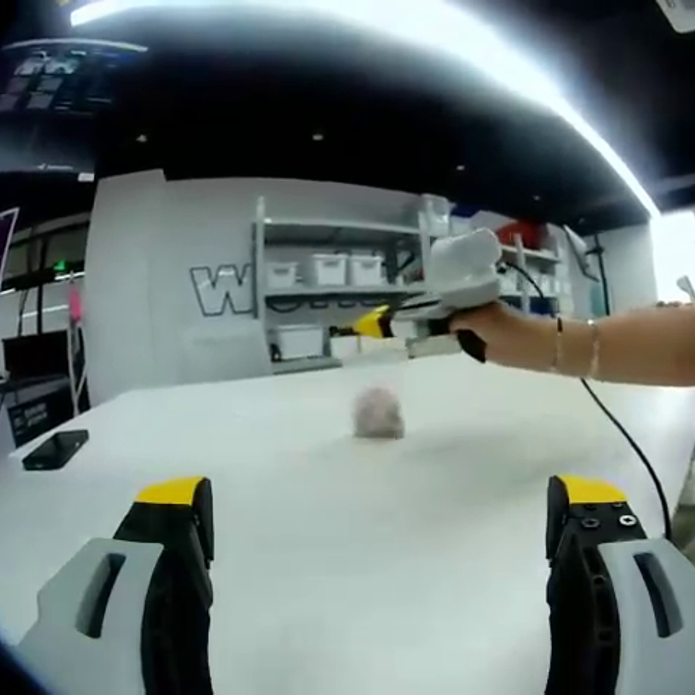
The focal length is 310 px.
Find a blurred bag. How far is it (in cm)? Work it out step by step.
Pixel: (380, 413)
Edges: (352, 412), (400, 412)
Span in pixels = 400 - 352 = 48 px
Actual span ≈ 6.2 cm
Distance from the camera = focal length * actual span / span in pixels = 310 * 6.2 / 48 = 40.0 cm
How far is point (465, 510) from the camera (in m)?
0.20
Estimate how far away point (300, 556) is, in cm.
16.0
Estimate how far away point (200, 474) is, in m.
0.28
